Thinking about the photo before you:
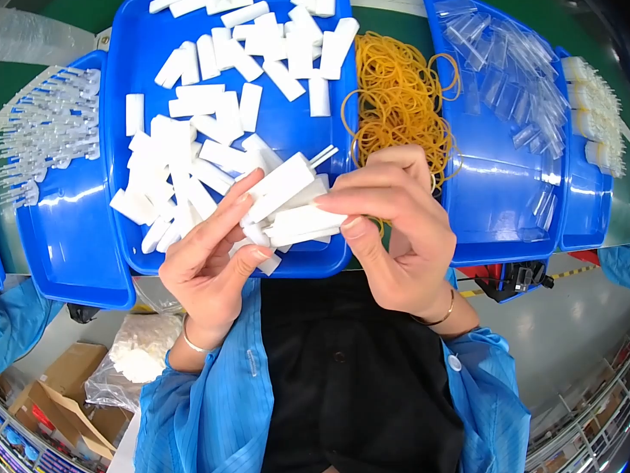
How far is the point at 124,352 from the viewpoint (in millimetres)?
853

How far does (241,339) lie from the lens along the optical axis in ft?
0.671

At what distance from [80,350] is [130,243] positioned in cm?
170.8

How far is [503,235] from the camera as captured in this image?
0.961ft

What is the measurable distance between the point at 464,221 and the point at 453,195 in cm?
3.8

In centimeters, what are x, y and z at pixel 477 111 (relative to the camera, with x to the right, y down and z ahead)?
(19.1, -14.4, 23.5)

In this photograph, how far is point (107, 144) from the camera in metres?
0.193

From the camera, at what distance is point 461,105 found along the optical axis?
0.232 m

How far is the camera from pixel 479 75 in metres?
0.212

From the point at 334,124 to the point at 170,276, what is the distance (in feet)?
0.633

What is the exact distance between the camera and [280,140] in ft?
0.775

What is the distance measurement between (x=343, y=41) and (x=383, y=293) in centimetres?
20.3

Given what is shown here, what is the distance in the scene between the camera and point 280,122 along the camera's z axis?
0.230m

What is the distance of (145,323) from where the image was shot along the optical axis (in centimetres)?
100.3

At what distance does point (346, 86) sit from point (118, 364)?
4.424 ft

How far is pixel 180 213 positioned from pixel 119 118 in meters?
0.123

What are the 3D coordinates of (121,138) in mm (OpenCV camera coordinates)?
(-189, -103, 196)

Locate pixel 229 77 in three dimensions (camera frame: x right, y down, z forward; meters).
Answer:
(-0.075, -0.153, 0.207)
